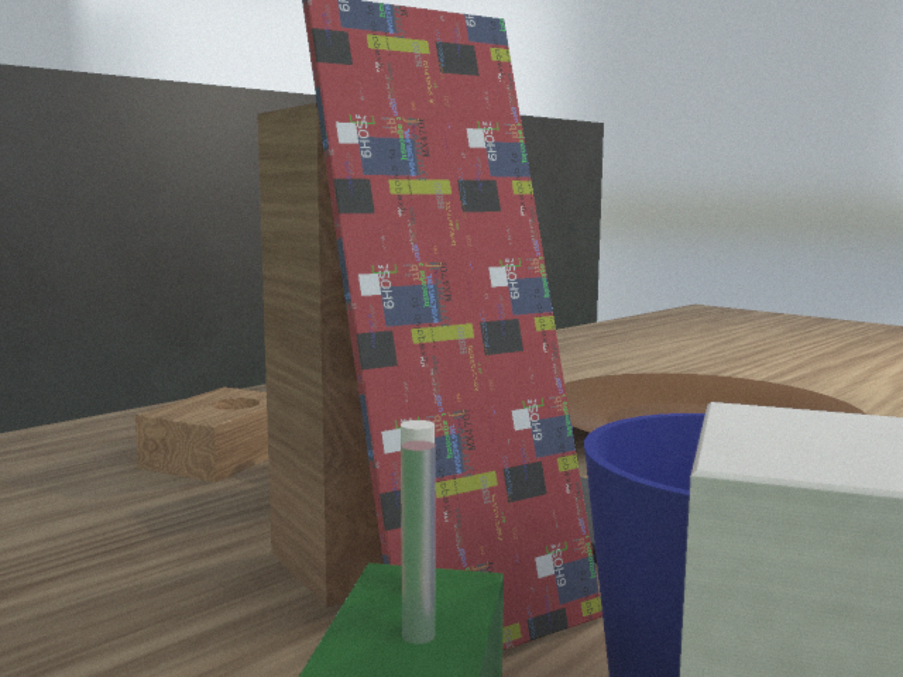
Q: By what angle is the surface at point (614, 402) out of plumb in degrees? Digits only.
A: 70
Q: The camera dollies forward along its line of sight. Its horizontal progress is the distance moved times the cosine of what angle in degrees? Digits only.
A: 10
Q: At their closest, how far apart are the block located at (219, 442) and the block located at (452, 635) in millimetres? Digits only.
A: 244
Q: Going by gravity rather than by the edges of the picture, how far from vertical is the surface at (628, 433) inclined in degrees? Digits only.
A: 8
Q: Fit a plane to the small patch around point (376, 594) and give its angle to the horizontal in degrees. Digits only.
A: 0
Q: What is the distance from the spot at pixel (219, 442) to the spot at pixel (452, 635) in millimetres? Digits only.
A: 293
